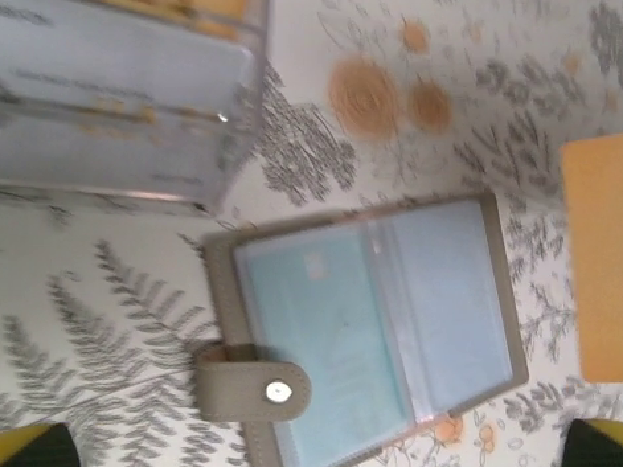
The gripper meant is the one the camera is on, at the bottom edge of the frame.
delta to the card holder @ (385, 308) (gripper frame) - 3.1 centimeters to the right, 4.7 centimeters down and 12.5 centimeters forward.
